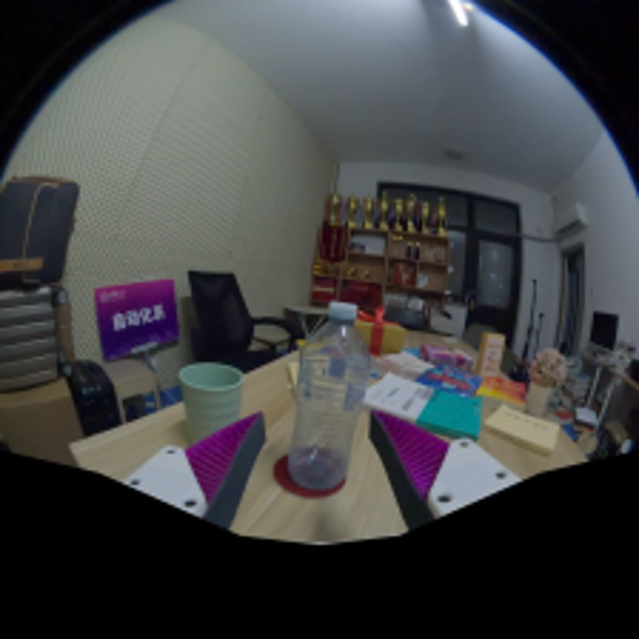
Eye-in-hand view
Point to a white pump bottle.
The camera can't see the white pump bottle from here.
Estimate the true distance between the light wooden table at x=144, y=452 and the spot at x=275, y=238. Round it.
2.5 metres
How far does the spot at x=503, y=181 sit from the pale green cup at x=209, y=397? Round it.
4.4 metres
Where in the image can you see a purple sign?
x=135, y=315
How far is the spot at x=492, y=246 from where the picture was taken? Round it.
2.8 metres
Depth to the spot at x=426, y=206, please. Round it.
3.0 metres
